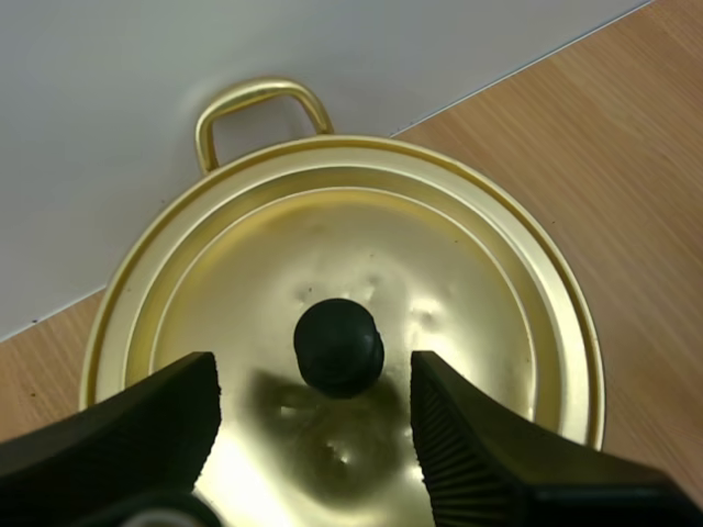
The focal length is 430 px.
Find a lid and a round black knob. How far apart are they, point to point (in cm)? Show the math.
Lid: at (385, 225), depth ~ 16.5 cm
Round black knob: at (337, 345), depth ~ 11.9 cm
Difference across the image ~ 4.0 cm
Depth difference = 16.5 - 11.9 = 4.6 cm
Total distance = sqrt(difference across the image**2 + depth difference**2) = sqrt(4.0**2 + 4.6**2) = 6.1 cm
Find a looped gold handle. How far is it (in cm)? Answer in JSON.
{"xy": [253, 92], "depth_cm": 15.9}
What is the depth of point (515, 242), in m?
0.158
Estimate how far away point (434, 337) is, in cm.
14.7
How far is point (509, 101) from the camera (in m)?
0.270
